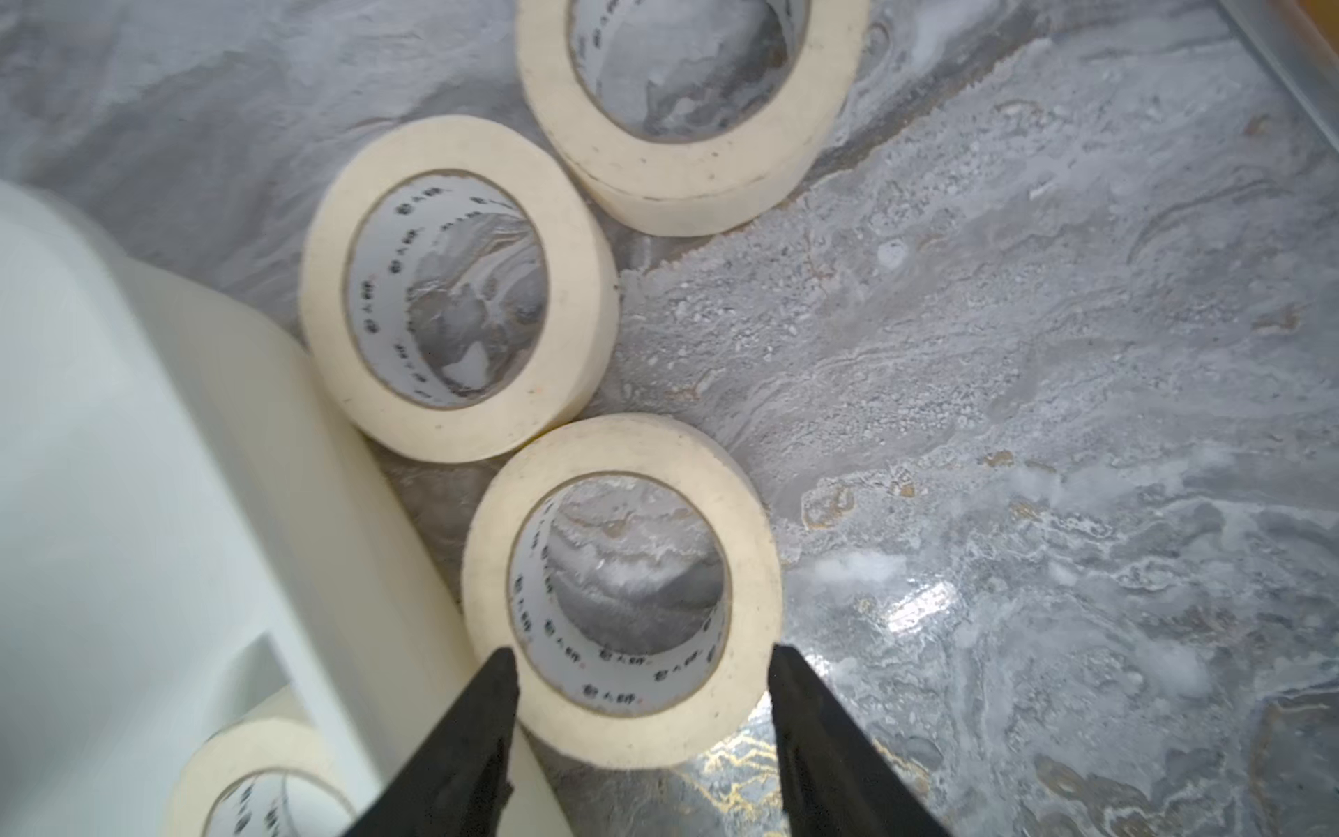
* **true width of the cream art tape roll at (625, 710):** 11.1 centimeters
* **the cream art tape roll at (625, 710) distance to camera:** 16.5 centimeters
